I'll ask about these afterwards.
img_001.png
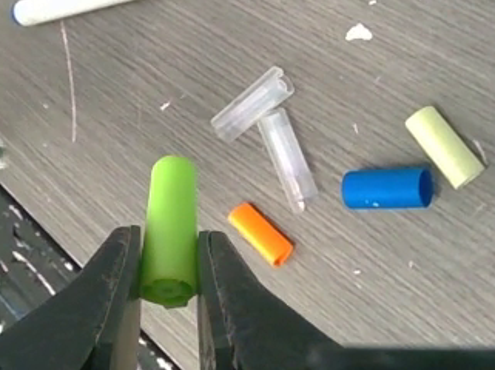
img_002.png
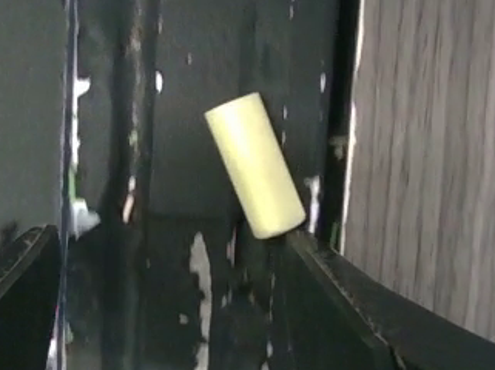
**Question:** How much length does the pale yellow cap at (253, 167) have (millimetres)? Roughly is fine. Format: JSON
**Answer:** {"value_mm": 32}

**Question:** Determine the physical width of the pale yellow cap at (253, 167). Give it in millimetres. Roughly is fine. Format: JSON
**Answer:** {"value_mm": 13}

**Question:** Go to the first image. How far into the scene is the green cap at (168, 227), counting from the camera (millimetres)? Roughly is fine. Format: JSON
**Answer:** {"value_mm": 142}

